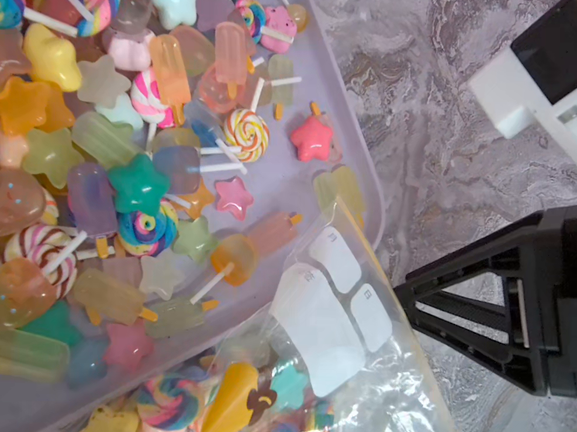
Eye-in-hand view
**Judging from the image, how far is the surface at column 396, row 54 from the surface at column 423, row 75?**
27 mm

**what is distance between the surface at column 196, row 381 and the surface at column 531, row 74**
174 mm

**does the camera sit more than 77 mm from the surface at column 191, row 114
(yes/no)**
yes

**Is the surface at column 329, row 397 nearer to the point the photo was taken from than the surface at column 396, row 54? (yes/no)**
yes

**How far into the scene is the surface at column 196, row 381, counting from the camera?**
146 mm

